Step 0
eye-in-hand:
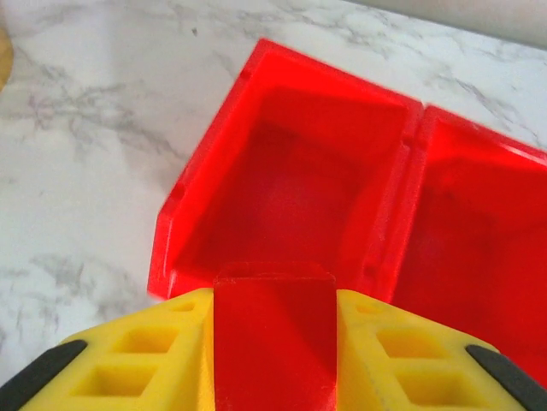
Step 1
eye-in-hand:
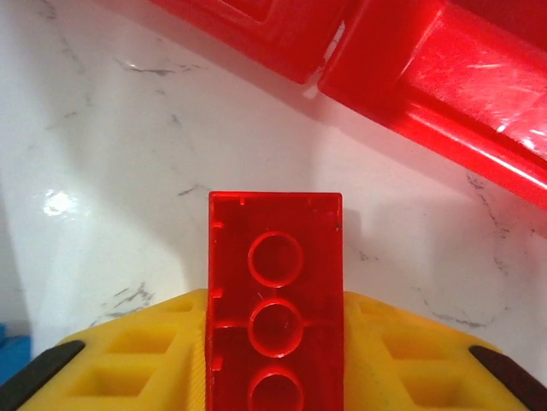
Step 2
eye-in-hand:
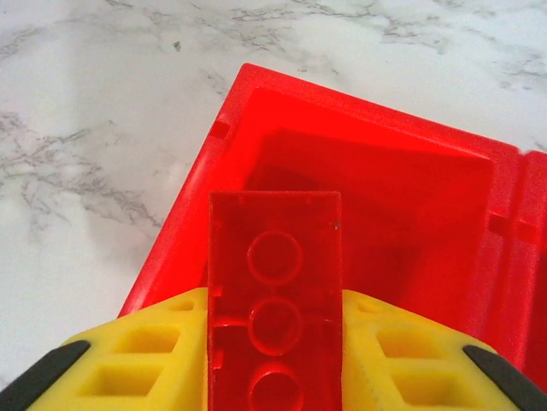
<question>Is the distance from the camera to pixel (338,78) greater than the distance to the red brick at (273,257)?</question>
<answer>yes</answer>
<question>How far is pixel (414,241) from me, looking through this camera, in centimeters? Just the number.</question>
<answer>18.8</answer>
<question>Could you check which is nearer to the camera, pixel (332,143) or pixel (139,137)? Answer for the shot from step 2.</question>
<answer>pixel (332,143)</answer>
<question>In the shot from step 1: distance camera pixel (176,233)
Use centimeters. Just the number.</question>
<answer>10.1</answer>
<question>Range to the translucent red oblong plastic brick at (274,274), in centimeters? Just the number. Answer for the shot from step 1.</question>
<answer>8.0</answer>
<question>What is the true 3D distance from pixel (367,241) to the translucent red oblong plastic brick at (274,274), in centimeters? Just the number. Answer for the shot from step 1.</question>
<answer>4.1</answer>
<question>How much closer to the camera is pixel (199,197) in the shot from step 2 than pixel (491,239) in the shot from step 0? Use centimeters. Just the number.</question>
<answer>14.3</answer>
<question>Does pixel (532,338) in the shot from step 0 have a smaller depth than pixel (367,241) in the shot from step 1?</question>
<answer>no</answer>
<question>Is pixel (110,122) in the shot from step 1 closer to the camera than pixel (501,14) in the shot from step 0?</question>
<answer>yes</answer>
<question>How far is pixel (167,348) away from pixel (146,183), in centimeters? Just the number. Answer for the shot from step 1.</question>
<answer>5.1</answer>
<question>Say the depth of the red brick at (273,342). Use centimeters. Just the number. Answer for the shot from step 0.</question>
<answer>8.5</answer>
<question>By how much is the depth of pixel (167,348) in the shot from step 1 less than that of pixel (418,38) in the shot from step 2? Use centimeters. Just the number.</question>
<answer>17.3</answer>
